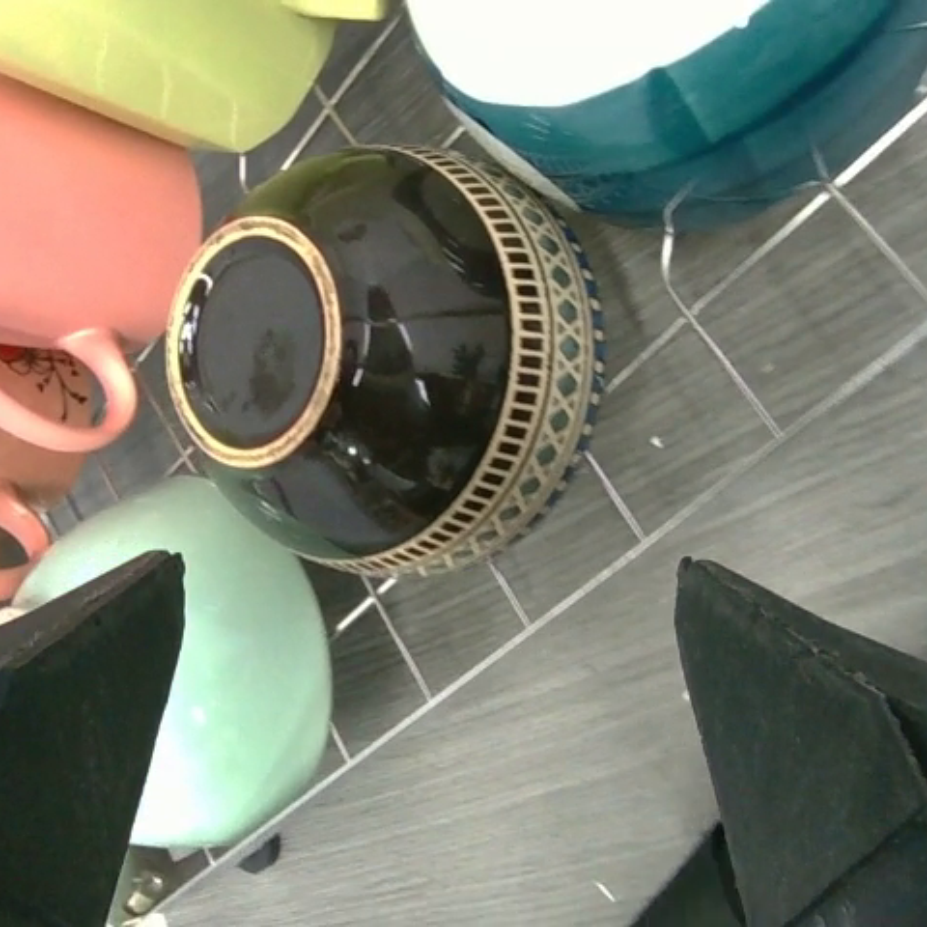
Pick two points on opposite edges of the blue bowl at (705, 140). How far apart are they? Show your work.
True size ~ 8.5 cm
Opposite edges: (456, 113), (904, 113)
Size in the image = 904 - 456 = 448 px
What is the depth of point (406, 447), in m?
0.174
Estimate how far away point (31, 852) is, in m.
0.093
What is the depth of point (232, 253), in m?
0.177
